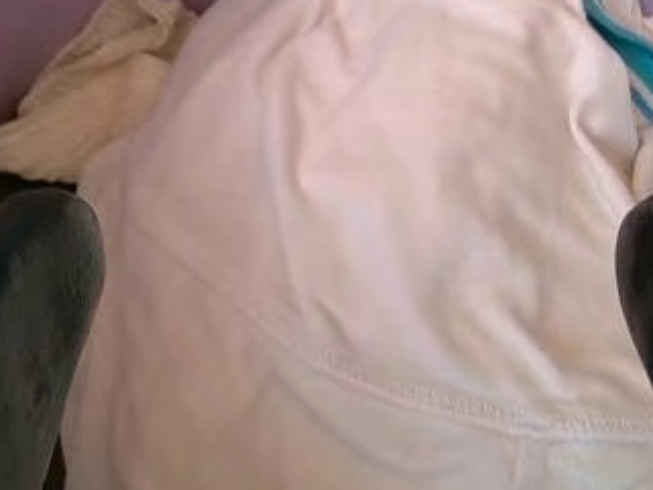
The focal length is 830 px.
pixel (314, 200) z-depth ... 22.7 centimetres.
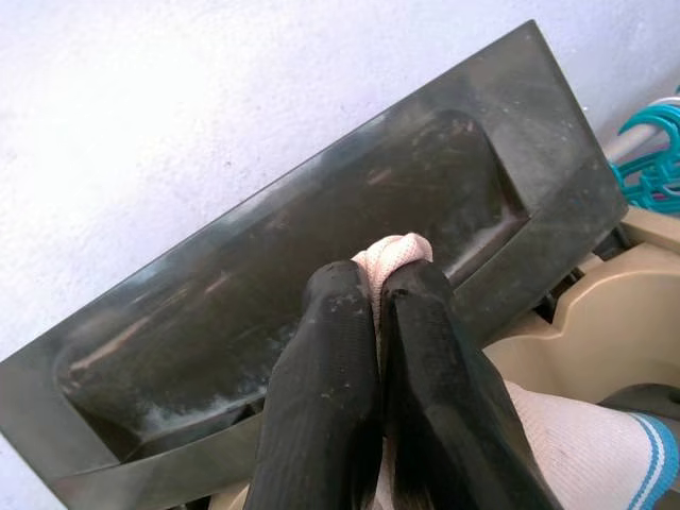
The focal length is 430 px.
pixel (453, 172) z-depth ... 29.9 centimetres.
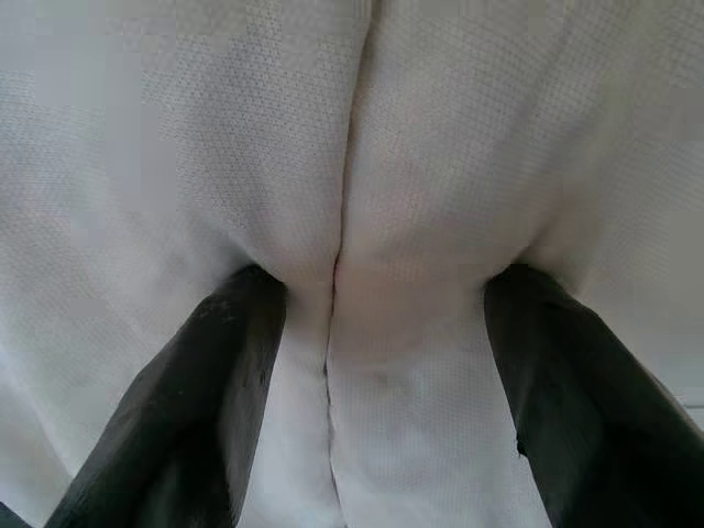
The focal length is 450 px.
pixel (630, 194) z-depth ... 8.1 centimetres.
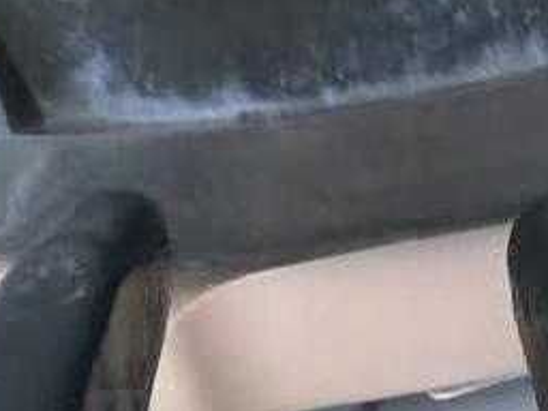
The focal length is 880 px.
pixel (26, 352) z-depth ... 6.5 centimetres.
